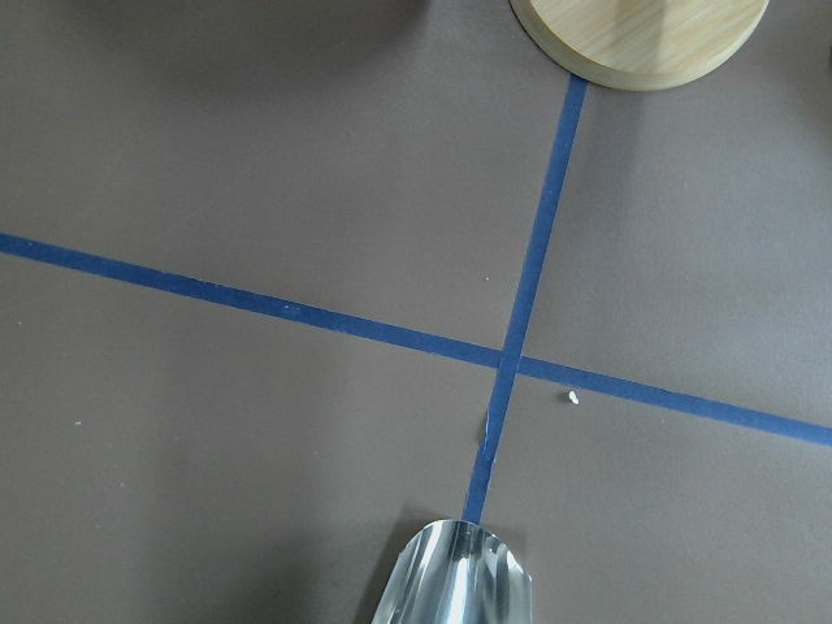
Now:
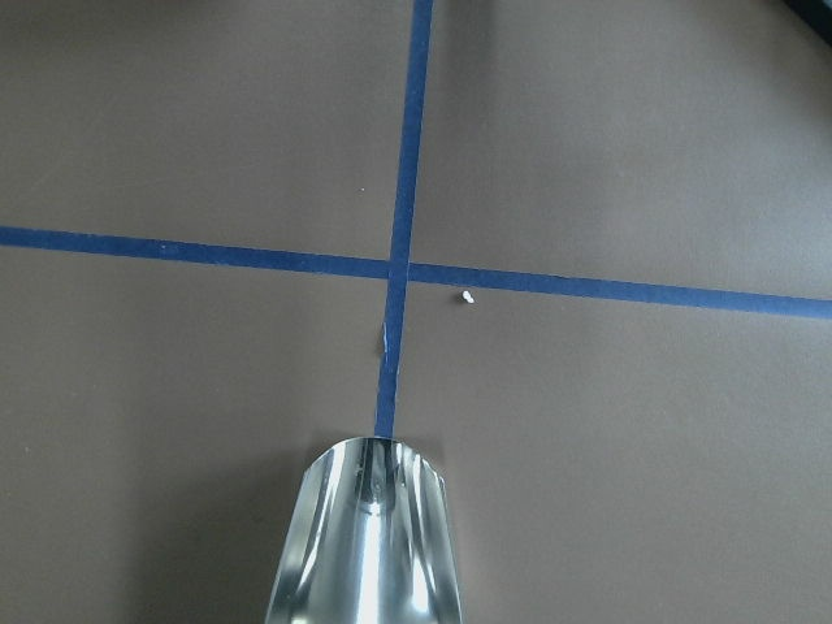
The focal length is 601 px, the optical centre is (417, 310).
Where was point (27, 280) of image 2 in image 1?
[149, 320]
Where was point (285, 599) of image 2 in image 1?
out of view
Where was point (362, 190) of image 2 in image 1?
[486, 279]
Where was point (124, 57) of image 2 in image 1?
[275, 117]
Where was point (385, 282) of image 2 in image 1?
[494, 371]
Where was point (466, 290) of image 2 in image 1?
[571, 390]
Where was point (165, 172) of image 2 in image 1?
[299, 234]
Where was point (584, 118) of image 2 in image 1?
[710, 240]
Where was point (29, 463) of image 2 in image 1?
[122, 498]
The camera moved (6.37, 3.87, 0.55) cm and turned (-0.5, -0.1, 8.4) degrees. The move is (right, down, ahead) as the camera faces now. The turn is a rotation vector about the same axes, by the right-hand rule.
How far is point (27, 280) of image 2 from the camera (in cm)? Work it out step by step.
Same point in image 1: (149, 320)
Lens distortion: small
With the camera's turn undone = (149, 320) rotated by (0.5, 0.1, -8.4) degrees = (154, 354)
Disparity in x = 154 - 27 = 127 px
Pixels from centre = 154 - 417 = -263 px
Depth = (focal length × move right - pixels from centre × move ahead) / disparity = (601 × 6.37 - (-263) × 0.55) / 127 = (3828.37 - (-144.65)) / 127 = 3973.02 / 127 = 31.3 cm
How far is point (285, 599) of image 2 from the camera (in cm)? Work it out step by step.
Same point in image 1: out of view, so can't triangulate
Depth ≈ 29.0 cm
